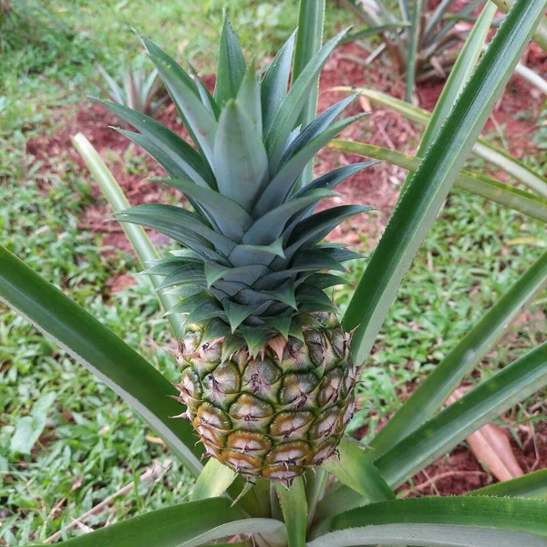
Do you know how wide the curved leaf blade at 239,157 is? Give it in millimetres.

Approx. 32 millimetres.

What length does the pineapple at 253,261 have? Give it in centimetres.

Approx. 31 centimetres.

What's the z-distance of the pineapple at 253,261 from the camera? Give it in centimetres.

Approx. 50 centimetres.

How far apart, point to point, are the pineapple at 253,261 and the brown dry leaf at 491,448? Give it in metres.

Approx. 0.40 metres.

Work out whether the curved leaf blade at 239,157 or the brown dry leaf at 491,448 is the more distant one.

The brown dry leaf.

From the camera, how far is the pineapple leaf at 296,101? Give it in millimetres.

Approx. 463 millimetres.

